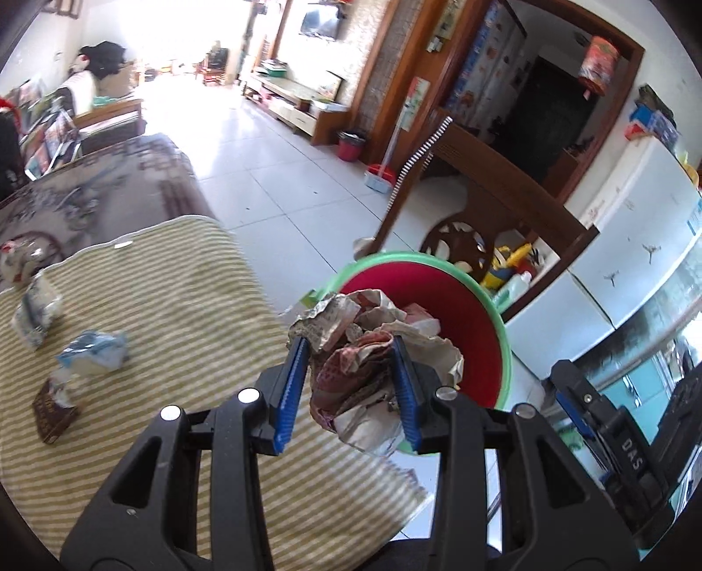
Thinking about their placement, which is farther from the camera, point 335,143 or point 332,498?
point 335,143

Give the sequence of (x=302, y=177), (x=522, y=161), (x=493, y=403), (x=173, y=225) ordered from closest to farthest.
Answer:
1. (x=493, y=403)
2. (x=173, y=225)
3. (x=302, y=177)
4. (x=522, y=161)

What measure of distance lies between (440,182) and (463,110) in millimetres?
831

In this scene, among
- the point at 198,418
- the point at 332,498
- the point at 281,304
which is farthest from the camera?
the point at 281,304

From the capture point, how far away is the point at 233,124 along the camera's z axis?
92.95 inches

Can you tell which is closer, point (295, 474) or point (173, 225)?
point (295, 474)

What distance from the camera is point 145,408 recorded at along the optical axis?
0.18 meters

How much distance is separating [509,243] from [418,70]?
173.5 cm

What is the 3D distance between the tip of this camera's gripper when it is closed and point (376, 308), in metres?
0.03

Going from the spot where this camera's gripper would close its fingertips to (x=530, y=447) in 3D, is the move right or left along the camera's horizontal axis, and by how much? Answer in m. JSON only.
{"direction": "right", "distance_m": 0.048}

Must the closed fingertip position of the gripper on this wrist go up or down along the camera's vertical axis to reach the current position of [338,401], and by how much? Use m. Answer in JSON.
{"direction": "down", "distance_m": 0.020}

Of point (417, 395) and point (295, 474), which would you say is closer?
point (417, 395)

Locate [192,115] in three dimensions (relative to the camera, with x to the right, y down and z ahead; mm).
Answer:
(-1823, -1867, 2351)

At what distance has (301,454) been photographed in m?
0.20

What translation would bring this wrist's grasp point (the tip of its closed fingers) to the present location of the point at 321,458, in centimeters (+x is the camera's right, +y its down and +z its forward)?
(-2.4, 12.7, 6.9)

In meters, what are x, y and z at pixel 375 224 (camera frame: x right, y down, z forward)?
(0.176, -0.341, 1.787)

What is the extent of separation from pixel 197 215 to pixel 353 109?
2.44m

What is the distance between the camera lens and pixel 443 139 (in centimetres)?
48.9

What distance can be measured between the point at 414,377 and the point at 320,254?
1.40m

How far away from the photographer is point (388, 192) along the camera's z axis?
6.917 ft

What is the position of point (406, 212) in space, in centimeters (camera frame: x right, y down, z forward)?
(44.0, -48.4, 200.6)

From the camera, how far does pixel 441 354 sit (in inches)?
4.84

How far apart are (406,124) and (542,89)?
2.56m

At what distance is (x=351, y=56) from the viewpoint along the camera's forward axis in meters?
2.06

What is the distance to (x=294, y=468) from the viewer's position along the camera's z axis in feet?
0.62

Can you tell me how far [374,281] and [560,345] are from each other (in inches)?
56.46

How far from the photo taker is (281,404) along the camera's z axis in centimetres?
7.3
